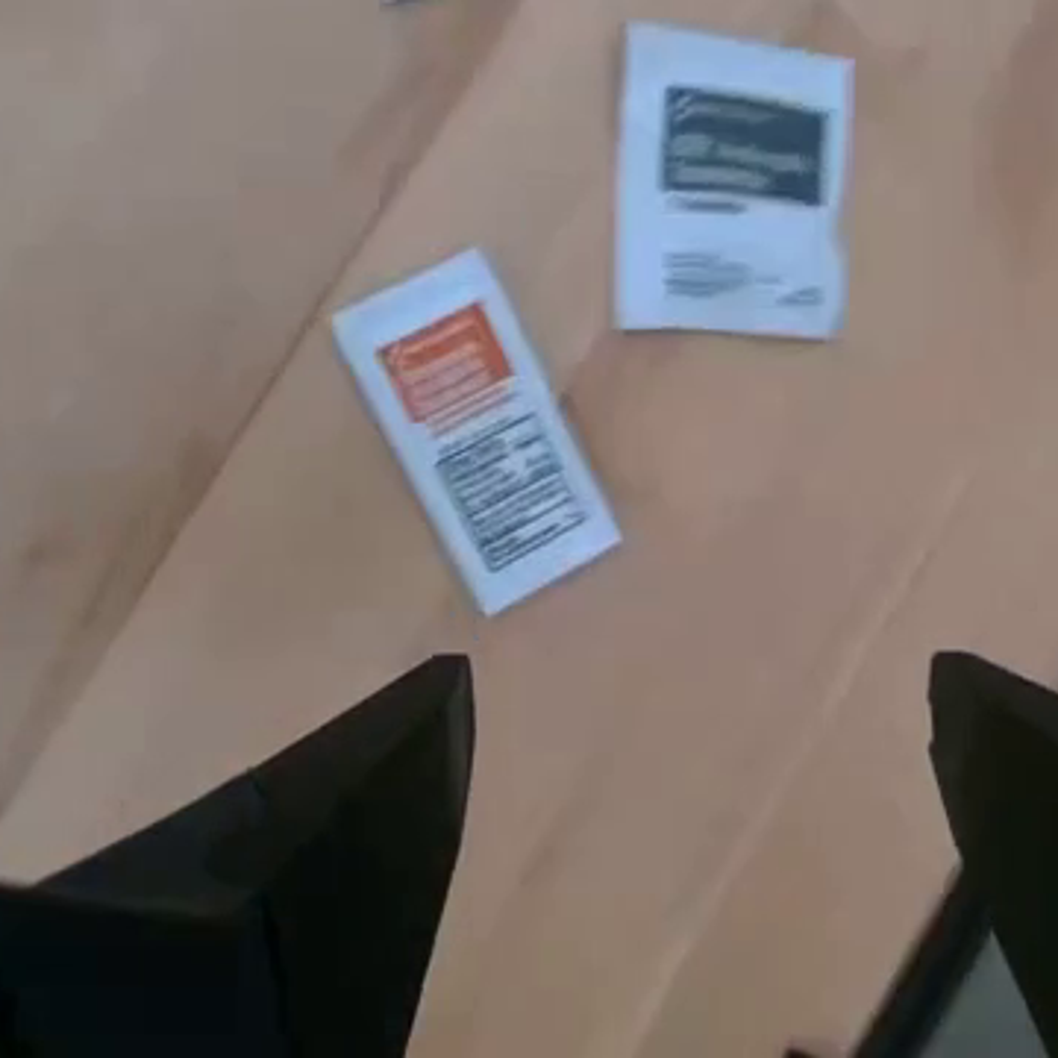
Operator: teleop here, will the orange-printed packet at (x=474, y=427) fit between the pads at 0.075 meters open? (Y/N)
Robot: Y.
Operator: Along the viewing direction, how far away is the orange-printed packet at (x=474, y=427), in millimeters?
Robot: 182 millimeters.
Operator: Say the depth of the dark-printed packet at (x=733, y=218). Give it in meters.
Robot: 0.192 meters.
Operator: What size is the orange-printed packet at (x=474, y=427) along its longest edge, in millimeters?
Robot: 64 millimeters.
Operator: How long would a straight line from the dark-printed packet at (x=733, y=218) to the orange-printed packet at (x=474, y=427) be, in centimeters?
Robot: 6.7 centimeters.
